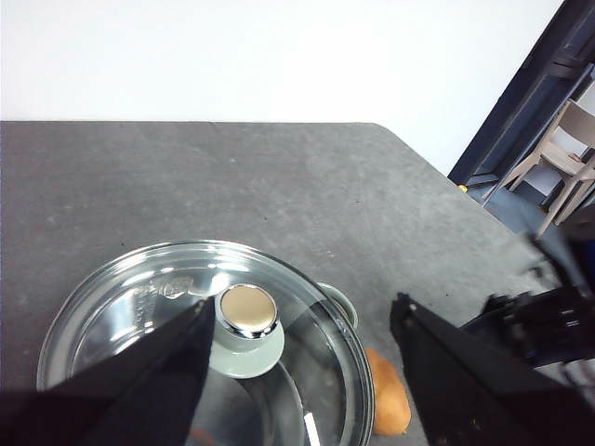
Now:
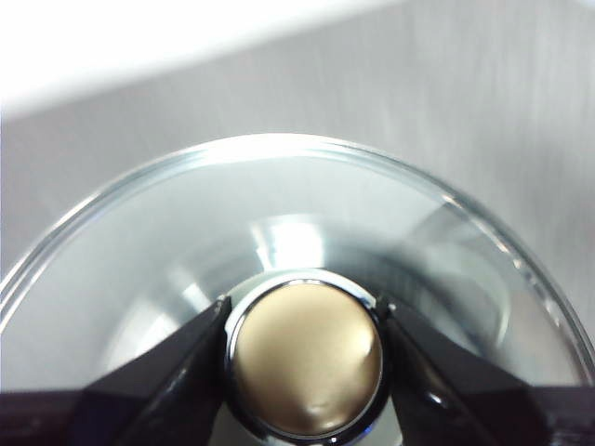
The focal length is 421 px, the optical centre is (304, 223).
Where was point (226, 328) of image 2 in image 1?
moved
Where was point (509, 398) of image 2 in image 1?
on the gripper
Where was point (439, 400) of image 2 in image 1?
on the gripper
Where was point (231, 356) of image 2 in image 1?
moved
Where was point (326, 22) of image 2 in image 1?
[240, 118]
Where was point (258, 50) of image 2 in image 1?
[182, 124]
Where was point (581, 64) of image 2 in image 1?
[416, 191]
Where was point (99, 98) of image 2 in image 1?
[27, 126]
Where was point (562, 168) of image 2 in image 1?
[400, 256]
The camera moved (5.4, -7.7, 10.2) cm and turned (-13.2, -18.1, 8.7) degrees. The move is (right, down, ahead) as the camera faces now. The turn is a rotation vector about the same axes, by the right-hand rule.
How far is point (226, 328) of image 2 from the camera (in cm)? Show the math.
Same point in image 1: it moved, so can't triangulate
Depth ~ 11.2 cm
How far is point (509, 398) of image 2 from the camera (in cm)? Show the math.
Same point in image 1: it moves with the camera, so can't triangulate
Depth ~ 6.1 cm
